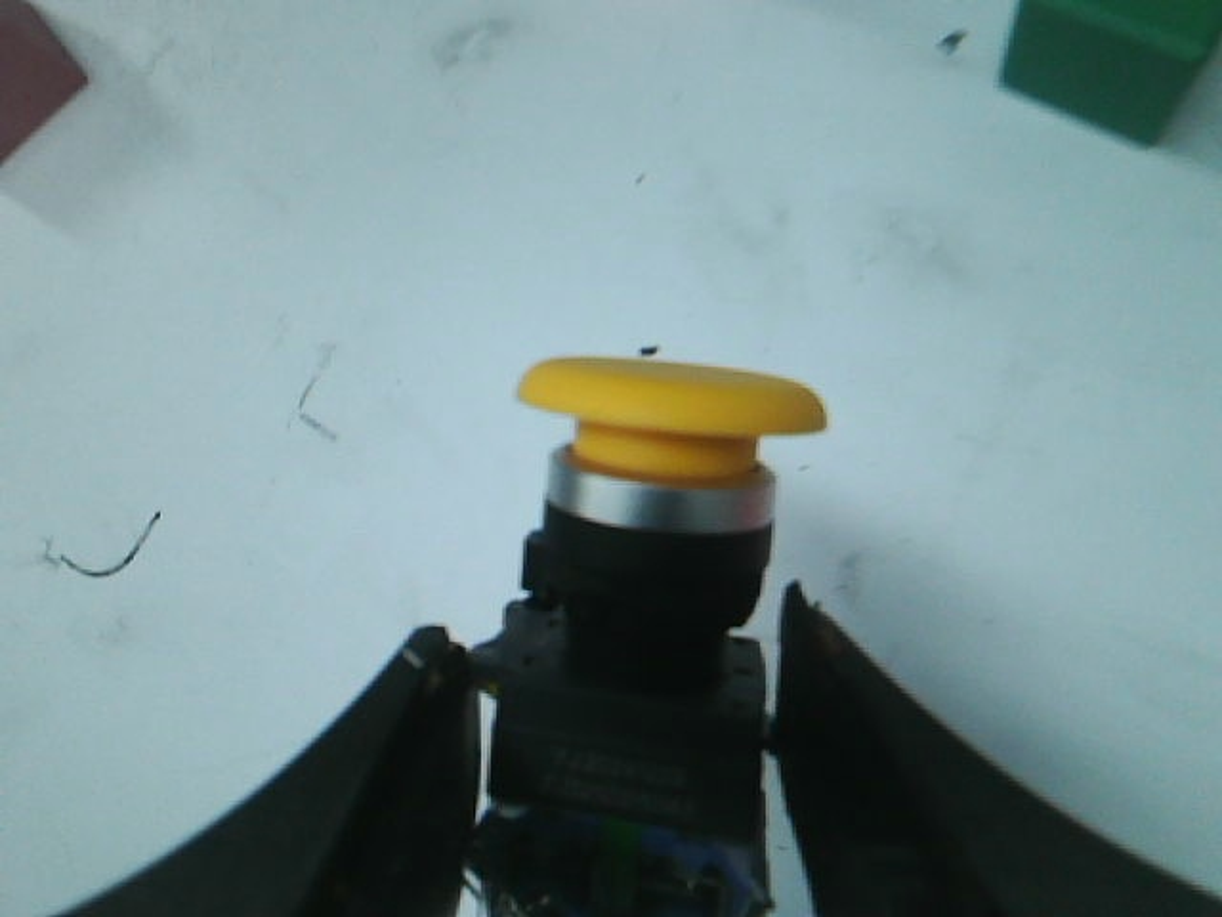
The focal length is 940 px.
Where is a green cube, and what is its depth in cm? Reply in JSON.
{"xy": [1114, 62], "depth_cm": 24.7}
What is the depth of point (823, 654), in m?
0.101
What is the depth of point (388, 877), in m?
0.066
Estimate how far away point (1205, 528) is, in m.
0.252
